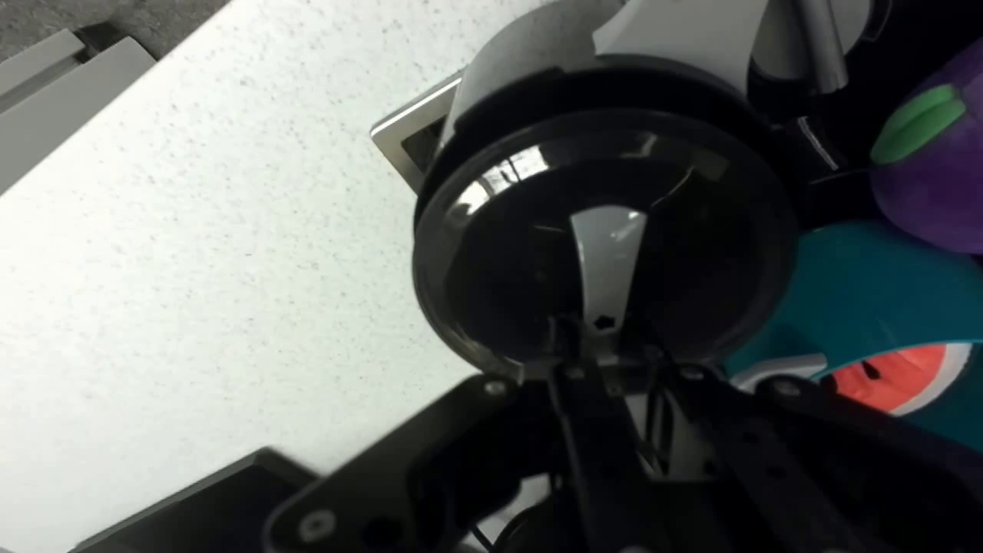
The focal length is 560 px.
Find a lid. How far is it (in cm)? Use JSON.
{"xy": [653, 163], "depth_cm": 13.7}
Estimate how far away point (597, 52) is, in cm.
13.8
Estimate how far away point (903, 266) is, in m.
0.21
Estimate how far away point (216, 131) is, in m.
0.26
